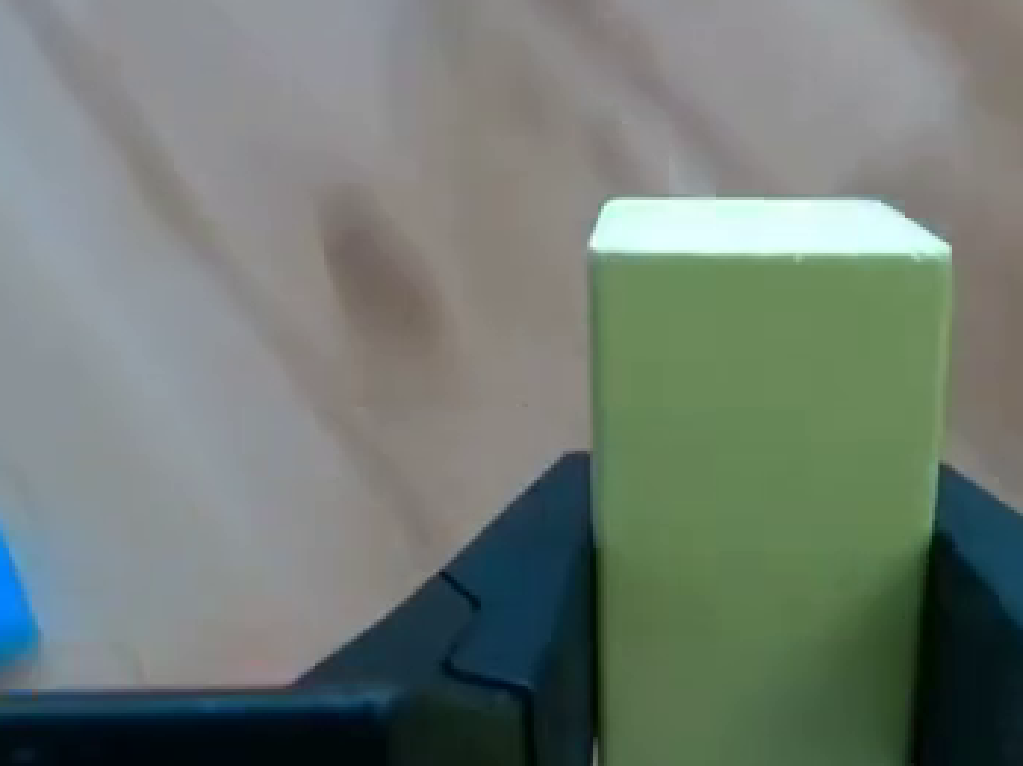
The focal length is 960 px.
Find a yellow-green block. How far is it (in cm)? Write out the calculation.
Location: (770, 304)
Edge pixels: (596, 527), (930, 527)
Span in pixels = 930 - 596 = 334 px
True span ≈ 2.8 cm
Distance = focal length * true span / span in pixels = 960 * 2.8 / 334 = 8.0 cm
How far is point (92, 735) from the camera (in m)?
0.035
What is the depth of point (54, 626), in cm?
23.6
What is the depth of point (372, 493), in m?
0.205
